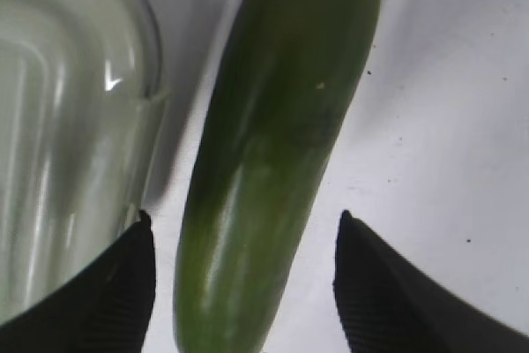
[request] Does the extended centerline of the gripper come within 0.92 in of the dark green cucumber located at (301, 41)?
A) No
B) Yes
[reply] A) No
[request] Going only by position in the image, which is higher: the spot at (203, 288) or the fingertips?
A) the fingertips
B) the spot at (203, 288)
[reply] A) the fingertips
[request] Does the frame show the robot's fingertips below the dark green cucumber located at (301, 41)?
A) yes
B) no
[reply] A) yes
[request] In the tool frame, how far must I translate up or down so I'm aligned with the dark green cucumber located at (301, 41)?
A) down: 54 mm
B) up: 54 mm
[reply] B) up: 54 mm
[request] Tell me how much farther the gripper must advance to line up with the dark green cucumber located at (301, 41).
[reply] 15 mm
